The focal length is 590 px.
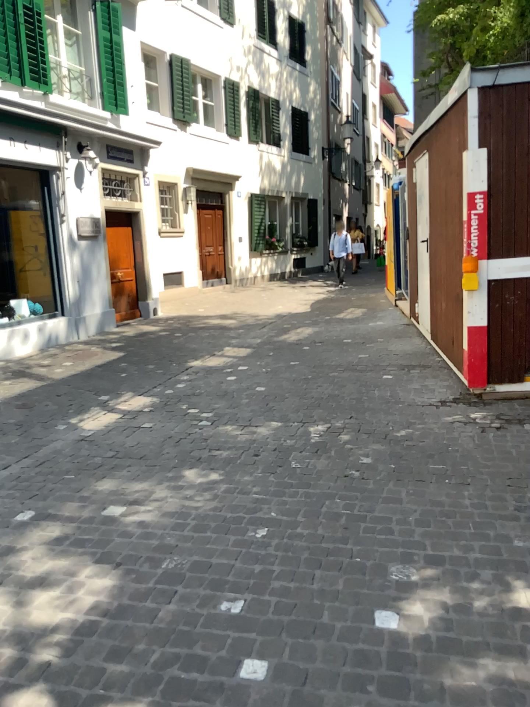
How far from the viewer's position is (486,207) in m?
4.36

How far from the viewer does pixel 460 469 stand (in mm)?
3332

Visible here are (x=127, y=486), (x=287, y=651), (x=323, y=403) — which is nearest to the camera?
(x=287, y=651)

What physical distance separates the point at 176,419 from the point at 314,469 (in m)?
1.52

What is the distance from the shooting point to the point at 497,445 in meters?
3.65

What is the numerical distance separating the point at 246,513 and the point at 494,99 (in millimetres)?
3416

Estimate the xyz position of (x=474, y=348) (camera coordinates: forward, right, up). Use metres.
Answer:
(4.62, 1.64, 0.03)

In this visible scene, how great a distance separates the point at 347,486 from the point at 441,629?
1.23 metres

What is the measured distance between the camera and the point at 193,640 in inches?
81.7

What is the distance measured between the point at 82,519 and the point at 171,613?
3.34ft

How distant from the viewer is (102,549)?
108 inches

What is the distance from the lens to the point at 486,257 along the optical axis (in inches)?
175

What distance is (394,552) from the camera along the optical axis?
2.54 metres

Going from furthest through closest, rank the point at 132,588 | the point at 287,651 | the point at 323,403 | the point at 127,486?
the point at 323,403, the point at 127,486, the point at 132,588, the point at 287,651

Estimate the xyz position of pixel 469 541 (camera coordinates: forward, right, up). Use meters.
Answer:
(2.58, 0.89, -0.83)

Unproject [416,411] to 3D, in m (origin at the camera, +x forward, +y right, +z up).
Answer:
(4.45, 1.14, -0.45)

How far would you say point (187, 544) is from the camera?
2730mm

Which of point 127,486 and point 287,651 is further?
point 127,486

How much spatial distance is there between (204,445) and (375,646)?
2.25 m

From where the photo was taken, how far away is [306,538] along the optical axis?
8.89 feet

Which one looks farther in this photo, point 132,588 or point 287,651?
point 132,588

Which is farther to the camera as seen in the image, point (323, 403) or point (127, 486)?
point (323, 403)

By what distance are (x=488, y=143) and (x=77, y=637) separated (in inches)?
160
